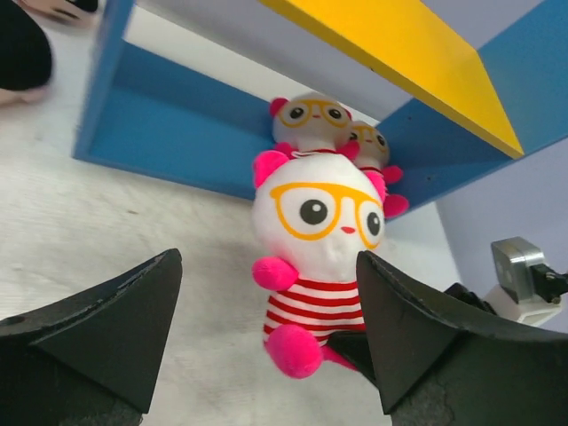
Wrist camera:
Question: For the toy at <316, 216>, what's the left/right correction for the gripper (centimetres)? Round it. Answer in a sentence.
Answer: Relative to the jaws, the side-to-side position of the toy at <316, 216> is 3 cm to the right.

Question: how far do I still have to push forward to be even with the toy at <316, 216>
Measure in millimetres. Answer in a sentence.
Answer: Ignoring sideways offset, the toy at <316, 216> is ahead of the fingertips along the approach axis by 91 mm.

